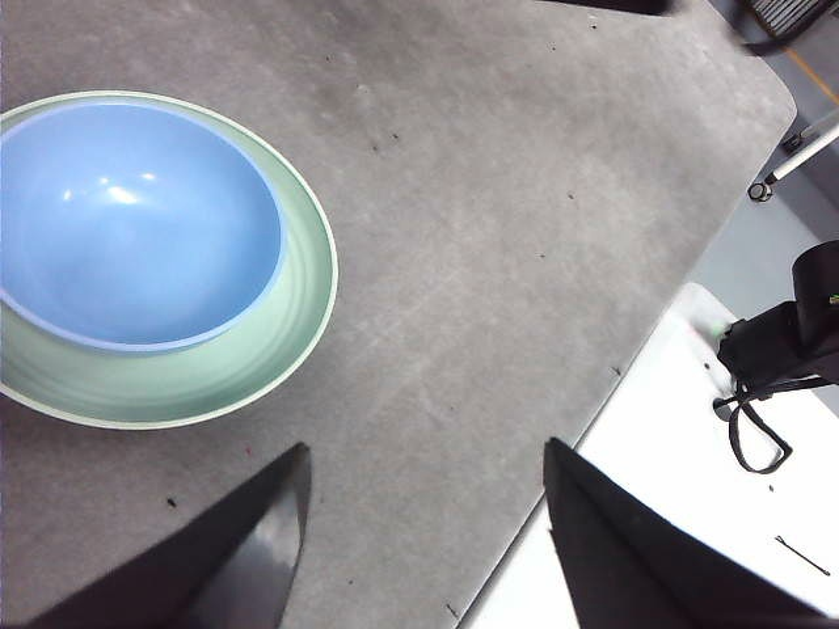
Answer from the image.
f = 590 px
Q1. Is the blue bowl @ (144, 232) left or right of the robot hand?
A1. My answer: left.

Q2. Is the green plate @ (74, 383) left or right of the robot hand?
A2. My answer: left.

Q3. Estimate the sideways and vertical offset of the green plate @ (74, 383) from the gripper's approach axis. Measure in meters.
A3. You'd move 0.161m to the left and 0.052m down.

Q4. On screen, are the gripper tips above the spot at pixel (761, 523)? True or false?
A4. True.

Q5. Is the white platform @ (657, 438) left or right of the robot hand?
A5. My answer: right.

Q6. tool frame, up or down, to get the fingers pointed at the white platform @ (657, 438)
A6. The gripper should go down.

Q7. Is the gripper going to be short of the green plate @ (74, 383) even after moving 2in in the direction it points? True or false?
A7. True.

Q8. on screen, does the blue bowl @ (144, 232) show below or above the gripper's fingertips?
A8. In the image, the blue bowl @ (144, 232) is above the gripper's fingertips.

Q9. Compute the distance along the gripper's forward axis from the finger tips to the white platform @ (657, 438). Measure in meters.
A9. Estimated 0.281m.

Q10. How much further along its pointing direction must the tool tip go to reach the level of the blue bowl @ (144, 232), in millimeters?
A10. Something like 213mm.

